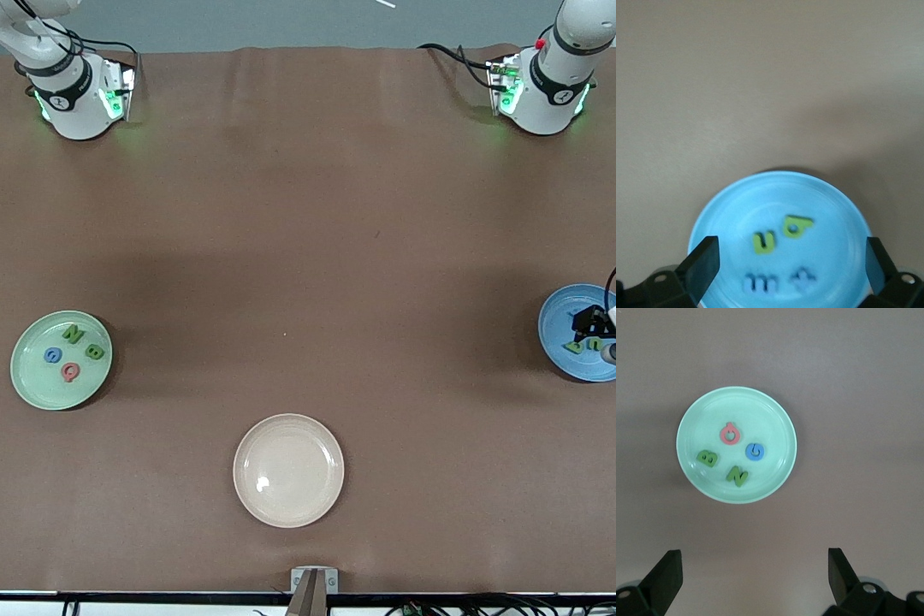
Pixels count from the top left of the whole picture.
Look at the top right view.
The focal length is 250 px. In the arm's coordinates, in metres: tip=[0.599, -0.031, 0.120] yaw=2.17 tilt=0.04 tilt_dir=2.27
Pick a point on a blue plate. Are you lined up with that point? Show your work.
Blue plate: pixel (781, 192)
Spot straight below the gripper: (795, 202)
Offset right in the picture ≈ -0.016 m
Offset up in the picture ≈ 0.012 m
Picture right, in the arm's axes = (cos(yaw), sin(yaw)) = (cos(2.17), sin(2.17)) = (-0.564, 0.826)
Picture up, in the arm's axes = (-sin(yaw), cos(yaw)) = (-0.826, -0.564)
Move = offset right × picture right + offset up × picture up = -0.016 × (-0.564, 0.826) + 0.012 × (-0.826, -0.564) = (-0.001, -0.020) m
Target = tip + move = (0.599, -0.031) + (-0.001, -0.020) = (0.598, -0.051) m
Distance to move = √((-0.001)² + (-0.020)²) = 0.02002 m
Lined up (within 0.02 m)? 0.02002 ≥ 0.02, so no
